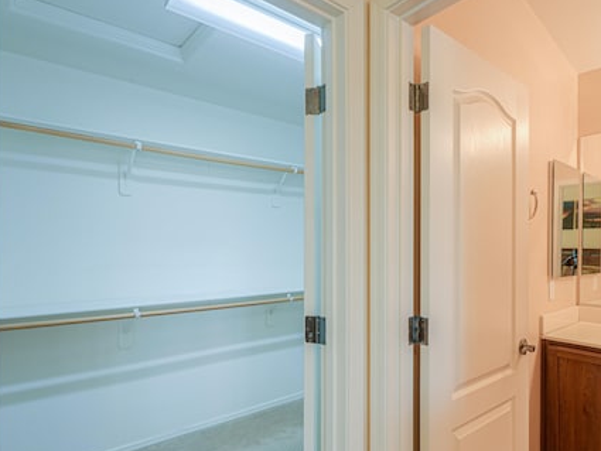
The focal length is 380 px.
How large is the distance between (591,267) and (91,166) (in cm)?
322

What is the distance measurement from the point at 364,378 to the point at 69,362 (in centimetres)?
219

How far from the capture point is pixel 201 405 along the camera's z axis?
9.89 ft

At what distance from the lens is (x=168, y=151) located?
2681 mm

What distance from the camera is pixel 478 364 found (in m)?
1.29

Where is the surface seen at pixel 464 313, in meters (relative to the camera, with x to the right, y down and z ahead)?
(0.57, 0.30, 1.25)

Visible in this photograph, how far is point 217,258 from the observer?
316cm

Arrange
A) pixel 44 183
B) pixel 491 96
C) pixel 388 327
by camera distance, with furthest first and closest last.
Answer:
1. pixel 44 183
2. pixel 491 96
3. pixel 388 327

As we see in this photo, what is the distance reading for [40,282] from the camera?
2.51 meters

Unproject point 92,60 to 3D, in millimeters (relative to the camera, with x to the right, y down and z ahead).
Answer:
(-1187, -957, 2520)

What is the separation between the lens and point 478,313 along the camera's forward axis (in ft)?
4.26

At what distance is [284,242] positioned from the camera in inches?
138

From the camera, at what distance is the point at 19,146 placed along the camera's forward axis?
2483mm

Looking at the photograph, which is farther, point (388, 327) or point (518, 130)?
point (518, 130)

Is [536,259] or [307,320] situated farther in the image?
[536,259]

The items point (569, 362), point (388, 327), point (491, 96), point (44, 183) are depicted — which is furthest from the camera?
point (44, 183)

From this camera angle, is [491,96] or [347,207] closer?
[347,207]

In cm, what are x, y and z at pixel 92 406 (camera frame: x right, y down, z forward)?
(-132, 118, 264)

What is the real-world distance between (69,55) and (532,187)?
269 centimetres

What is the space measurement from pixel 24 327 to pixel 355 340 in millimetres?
1921

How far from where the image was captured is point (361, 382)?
1.17 meters

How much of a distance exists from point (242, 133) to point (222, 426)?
234 cm

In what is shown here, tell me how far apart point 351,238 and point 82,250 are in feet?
6.90
